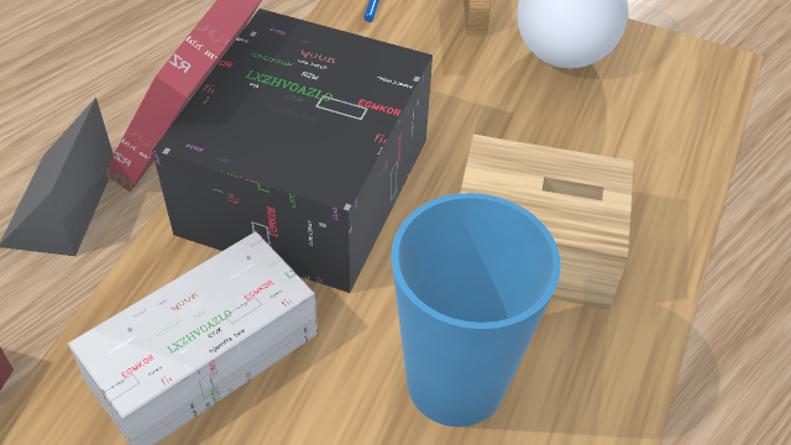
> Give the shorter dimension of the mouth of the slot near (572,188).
~0.01 m
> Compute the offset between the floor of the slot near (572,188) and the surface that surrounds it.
~0.01 m
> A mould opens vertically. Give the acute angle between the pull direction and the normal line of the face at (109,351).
~0°
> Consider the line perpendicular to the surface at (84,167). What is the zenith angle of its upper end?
~90°
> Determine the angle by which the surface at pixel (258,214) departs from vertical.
~0°
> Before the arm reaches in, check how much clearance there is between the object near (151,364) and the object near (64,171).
~0.08 m
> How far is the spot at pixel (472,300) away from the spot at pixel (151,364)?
~0.15 m
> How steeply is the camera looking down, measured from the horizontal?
~51°
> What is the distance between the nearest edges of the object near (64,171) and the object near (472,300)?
~0.19 m
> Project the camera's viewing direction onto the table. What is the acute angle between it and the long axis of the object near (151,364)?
~48°
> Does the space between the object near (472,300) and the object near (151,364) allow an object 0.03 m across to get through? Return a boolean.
True
